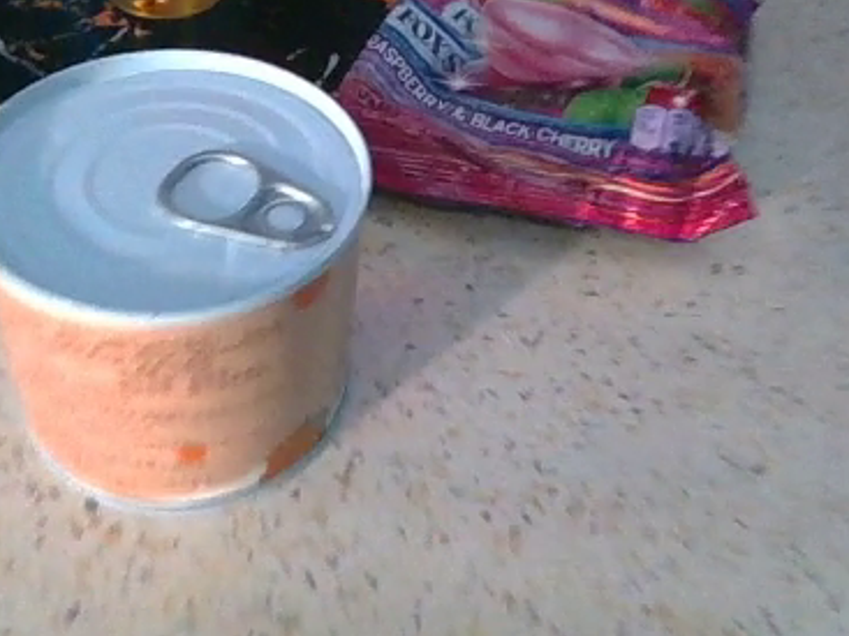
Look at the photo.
As the camera sees it, on which side, right or left, is the pink pouch at (560, 79) free to be touched without a sideways swipe also catching the can at (163, 278)?
Right

Where would you grab the can at (163, 278), its left or right side, to pull it in toward the middle of the image?
Right

If the gripper moved right, as seen from its wrist camera, would that carry it toward the pink pouch at (560, 79)?
Yes

Viewing this photo on a small screen that starts at the top and scrolls down, which of the can at (163, 278) or the pink pouch at (560, 79) comes into view last?
The can

